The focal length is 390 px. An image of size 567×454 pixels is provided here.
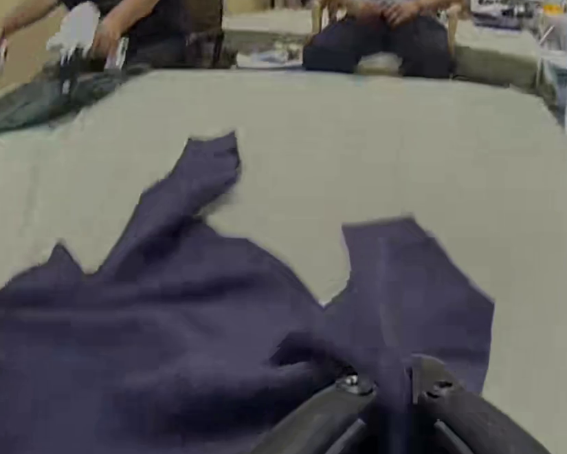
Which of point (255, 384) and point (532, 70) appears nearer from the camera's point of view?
point (255, 384)

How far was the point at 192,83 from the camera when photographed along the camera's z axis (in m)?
1.008

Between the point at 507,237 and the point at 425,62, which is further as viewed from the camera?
the point at 425,62

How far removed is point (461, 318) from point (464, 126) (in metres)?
0.476

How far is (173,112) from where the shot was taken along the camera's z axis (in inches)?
32.75

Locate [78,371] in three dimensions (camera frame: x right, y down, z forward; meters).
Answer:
(-0.151, 0.101, 0.250)

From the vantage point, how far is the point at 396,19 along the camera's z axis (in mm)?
1149

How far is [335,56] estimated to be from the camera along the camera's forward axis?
4.170ft

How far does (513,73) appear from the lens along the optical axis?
140.4 cm

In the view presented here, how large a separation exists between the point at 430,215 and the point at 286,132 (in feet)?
1.085

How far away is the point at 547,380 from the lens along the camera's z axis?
0.254m

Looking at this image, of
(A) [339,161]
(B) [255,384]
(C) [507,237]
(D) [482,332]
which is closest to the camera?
(B) [255,384]

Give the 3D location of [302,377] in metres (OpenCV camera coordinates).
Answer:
(0.007, 0.082, 0.206)

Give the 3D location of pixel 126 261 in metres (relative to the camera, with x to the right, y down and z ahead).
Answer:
(-0.174, 0.038, 0.415)

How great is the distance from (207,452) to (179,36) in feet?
4.778

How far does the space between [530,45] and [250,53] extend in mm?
1475

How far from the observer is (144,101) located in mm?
923

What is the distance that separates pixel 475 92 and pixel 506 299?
680 millimetres

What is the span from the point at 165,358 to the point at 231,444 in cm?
14.0

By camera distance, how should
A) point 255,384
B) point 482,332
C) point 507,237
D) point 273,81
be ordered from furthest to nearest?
point 273,81
point 507,237
point 482,332
point 255,384

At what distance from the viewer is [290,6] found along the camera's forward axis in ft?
9.632

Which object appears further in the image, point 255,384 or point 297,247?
point 297,247

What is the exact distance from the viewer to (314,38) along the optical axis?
129.4 cm
